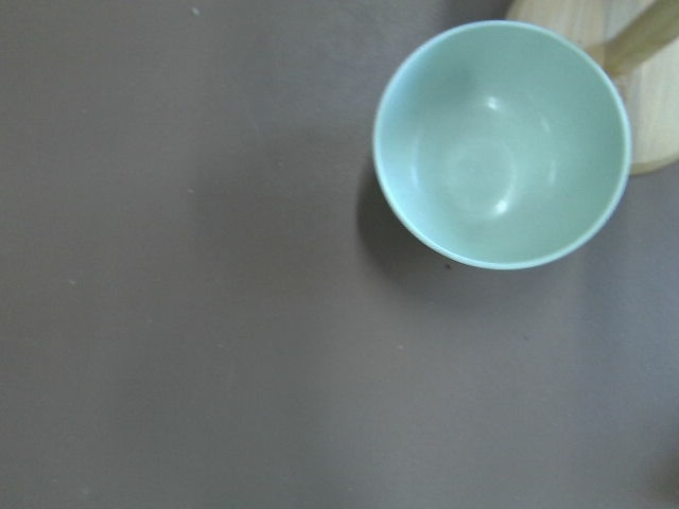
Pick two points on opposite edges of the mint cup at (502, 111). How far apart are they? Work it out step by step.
Actual size ≈ 11.9 cm
Edges: (502, 21), (502, 268)
Size in the image = 268 − 21 = 247 px
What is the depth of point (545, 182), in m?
0.275
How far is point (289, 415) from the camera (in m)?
0.299
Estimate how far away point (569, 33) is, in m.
0.301
